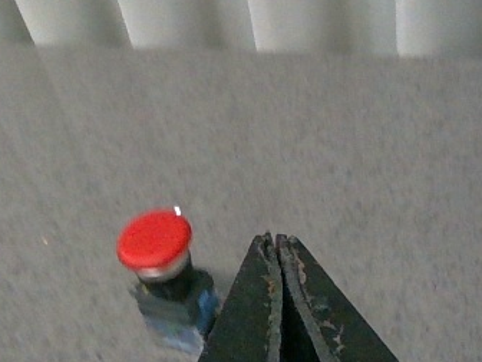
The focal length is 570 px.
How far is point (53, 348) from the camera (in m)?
0.340
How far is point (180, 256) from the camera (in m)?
0.278
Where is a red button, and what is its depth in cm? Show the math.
Pixel: (155, 239)
Edges: (116, 249), (190, 231)
Size in the image = sqrt((190 - 116)^2 + (249 - 231)^2) = 76 px
Real size ≈ 3.7 cm
Distance from the camera = focal length * real size / size in the image = 570 * 3.7 / 76 = 27.8 cm
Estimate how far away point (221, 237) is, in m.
0.384
